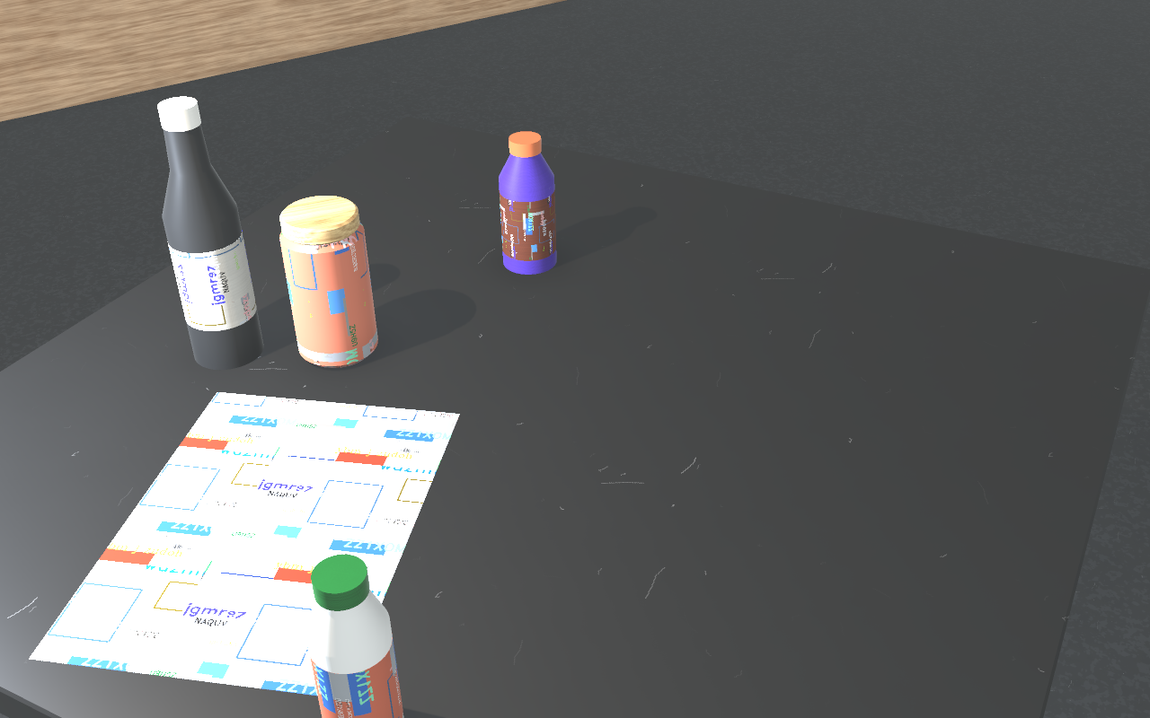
Of the bottle at [527, 207] and the spot at [287, 427], which sits deeper in the scene? bottle at [527, 207]
Depth reading at the jar at [328, 281] in centimetres? Digits only. 99.2
If I drew a straight line from the jar at [328, 281] to the bottle at [527, 207], how long would it be in centimetres? Digits only. 22.7
Tell me the distance from the viewpoint to the spot at [10, 239]. Report lengths in centimetres. Digits only. 286.3
Is the spot at [106, 589] in front of the spot at [164, 407], as seen from the camera? Answer yes or no. Yes.
Tell me the distance from the viewpoint to the spot at [92, 606]. Report lengths in centimetres. Digits only. 81.4
the camera and the spot at [115, 367] more than 260 centimetres apart? Answer yes or no. No.
